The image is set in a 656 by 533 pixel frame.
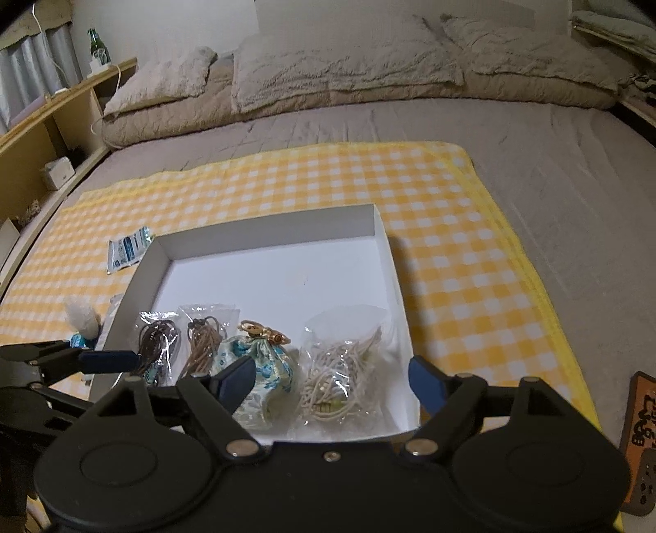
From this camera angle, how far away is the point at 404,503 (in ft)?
0.14

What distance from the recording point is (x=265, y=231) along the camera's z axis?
1.286ft

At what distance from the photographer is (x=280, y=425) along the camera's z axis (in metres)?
0.24

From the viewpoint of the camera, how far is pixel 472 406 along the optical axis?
7.1cm

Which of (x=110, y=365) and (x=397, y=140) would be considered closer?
(x=110, y=365)

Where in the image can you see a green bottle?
(97, 45)

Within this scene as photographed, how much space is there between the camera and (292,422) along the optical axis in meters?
0.24

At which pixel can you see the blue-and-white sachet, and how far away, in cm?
(129, 248), 43.6 cm

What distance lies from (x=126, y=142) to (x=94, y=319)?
816 mm

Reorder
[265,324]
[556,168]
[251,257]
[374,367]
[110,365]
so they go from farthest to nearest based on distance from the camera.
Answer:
1. [556,168]
2. [251,257]
3. [265,324]
4. [374,367]
5. [110,365]

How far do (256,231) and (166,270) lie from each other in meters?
0.15

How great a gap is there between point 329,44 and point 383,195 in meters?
0.67

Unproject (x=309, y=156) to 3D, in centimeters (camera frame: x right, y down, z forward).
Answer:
(-5.0, -25.7, 56.4)

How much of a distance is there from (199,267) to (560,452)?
0.43 m

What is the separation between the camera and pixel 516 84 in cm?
68.3

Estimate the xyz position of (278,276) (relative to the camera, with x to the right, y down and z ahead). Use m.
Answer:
(-0.069, -0.012, 0.370)

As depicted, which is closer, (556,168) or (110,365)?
(110,365)

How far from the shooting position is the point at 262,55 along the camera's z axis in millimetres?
742

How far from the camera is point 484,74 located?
27.14 inches
